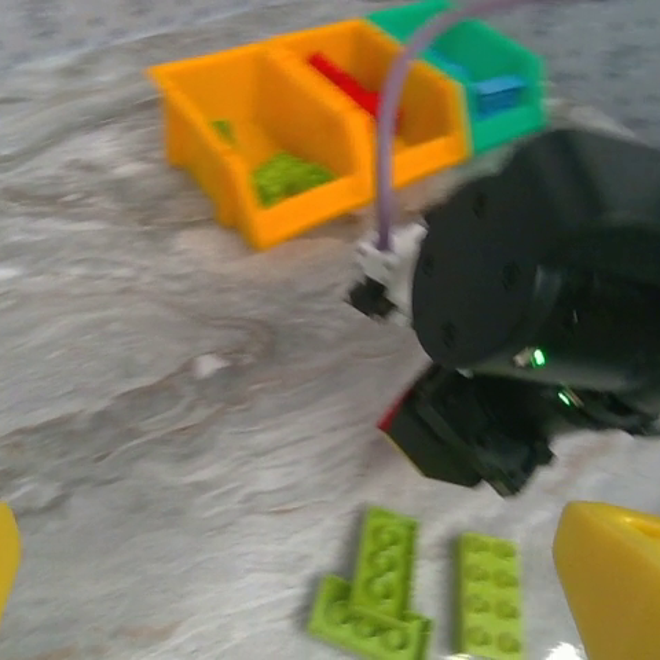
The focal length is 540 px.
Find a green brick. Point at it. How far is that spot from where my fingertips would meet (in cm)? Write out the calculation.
Where the fingertips would meet: pixel (285, 533), depth ≈ 9.3 cm
Green brick: pixel (488, 567), depth ≈ 30.6 cm
Ahead = object depth − fingertip depth = 30.6 − 9.3 = 21.3 cm
Right of the fingertips ≈ 11.9 cm
Down from the fingertips ≈ 10.0 cm
Total distance = √(ahead² + right² + down²) = √(21.3² + 11.9² + 10.0²) = 26.4 cm
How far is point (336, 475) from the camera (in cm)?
34.6
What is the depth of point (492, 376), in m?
0.237
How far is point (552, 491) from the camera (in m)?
0.357
